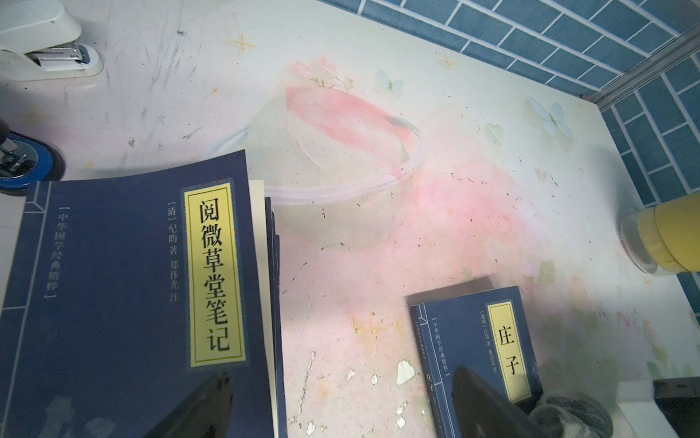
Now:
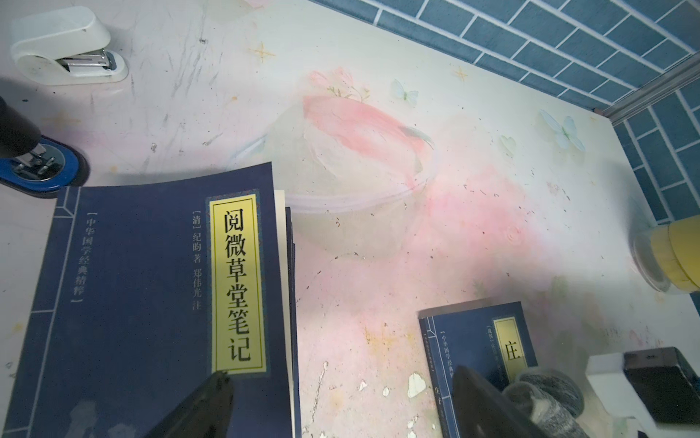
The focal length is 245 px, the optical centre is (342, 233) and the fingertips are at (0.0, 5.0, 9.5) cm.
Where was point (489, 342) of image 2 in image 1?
[481, 328]
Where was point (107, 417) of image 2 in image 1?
[83, 411]
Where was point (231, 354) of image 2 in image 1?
[210, 345]
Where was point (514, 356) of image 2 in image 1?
[508, 341]
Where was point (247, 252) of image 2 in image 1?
[223, 241]
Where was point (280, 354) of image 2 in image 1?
[259, 342]
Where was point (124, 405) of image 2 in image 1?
[101, 399]
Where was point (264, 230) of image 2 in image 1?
[240, 218]
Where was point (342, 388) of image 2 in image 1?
[330, 377]
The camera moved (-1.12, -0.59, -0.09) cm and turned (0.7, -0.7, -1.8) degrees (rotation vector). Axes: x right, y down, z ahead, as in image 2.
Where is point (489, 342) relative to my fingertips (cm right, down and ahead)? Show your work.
Same point in image 1: (481, 328)
Lens distortion: small
Corrected for the turn = (481, 328) rotated by (-0.7, 0.7, 1.8) degrees = (483, 337)
Disparity in x = 483 - 489 = -6 px, too small to triangulate
Depth by eye ≈ 24.4 cm
Right of the camera ≈ 14.6 cm
Down from the camera ≈ 10.2 cm
From the fingertips = (right, down, depth) - fingertips = (14.6, 10.2, 24.4) - (0.0, 5.0, 9.5) = (14.6, 5.2, 14.9) cm
Would closing now pinch that exact spot? no
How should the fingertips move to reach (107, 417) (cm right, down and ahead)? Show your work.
Same point in image 1: (83, 411)
Lens distortion: small
Corrected for the turn = (83, 411) rotated by (-0.7, 0.7, 1.8) degrees = (82, 405)
Disparity in x = 82 - 107 = -25 px
Pixels from centre = 82 - 342 = -260 px
Depth = (focal length · move right - pixels from centre · move ahead) / disparity = (245 · (-1.12) - (-260) · (-0.09)) / (-25) = (-274.4 - 23.4) / (-25) = -297.8 / (-25) = 11.9 cm
Right of the camera ≈ -11.5 cm
Down from the camera ≈ 8.3 cm
From the fingertips = (right, down, depth) - fingertips = (-11.5, 8.3, 11.9) - (0.0, 5.0, 9.5) = (-11.5, 3.3, 2.4) cm
Would closing now pinch that exact spot? no
